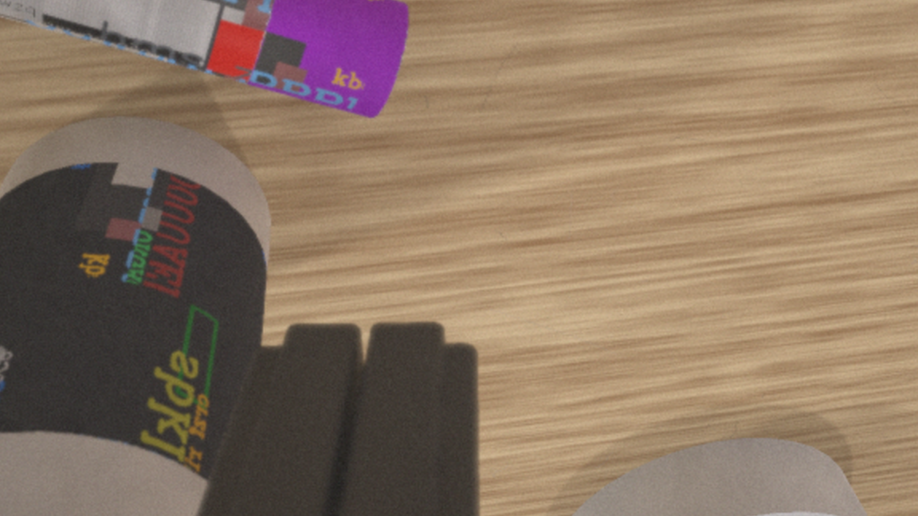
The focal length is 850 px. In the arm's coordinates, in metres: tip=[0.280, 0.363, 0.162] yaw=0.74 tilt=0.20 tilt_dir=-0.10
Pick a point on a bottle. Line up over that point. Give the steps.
Bottle: at (78, 346)
Where the gripper would land: (353, 51)
Error right in the picture ≈ -0.040 m
Error up in the picture ≈ -0.022 m
Picture right, in the arm's axes = (cos(yaw), sin(yaw)) = (cos(0.74), sin(0.74)) = (0.738, 0.674)
Picture up, in the arm's axes = (-sin(yaw), cos(yaw)) = (-0.674, 0.738)
Move = error right × picture right + error up × picture up = -0.040 × (0.738, 0.674) + (-0.022) × (-0.674, 0.738) = (-0.015, -0.043) m
Target = tip + move = (0.280, 0.363) + (-0.015, -0.043) = (0.265, 0.320) m
Distance to move = √((-0.015)² + (-0.043)²) = 0.046 m
Lined up to begin with (within 0.02 m)? 0.046 ≥ 0.02, so no
